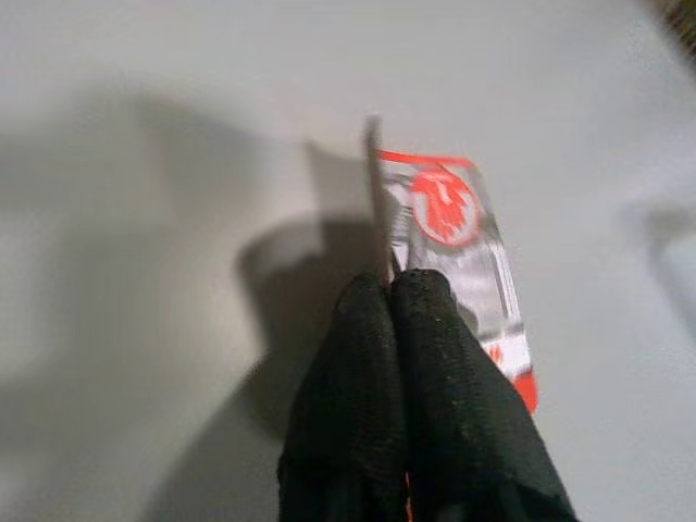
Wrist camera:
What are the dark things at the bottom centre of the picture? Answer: Black gripper fingers
Need the camera-distance difference: the point at (283,90) minus the point at (280,195). In mm, please. Leave out the unit. Answer: 21
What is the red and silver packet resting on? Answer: It is resting on a plain whitish-grey surface.
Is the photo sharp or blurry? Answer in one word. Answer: Blurry
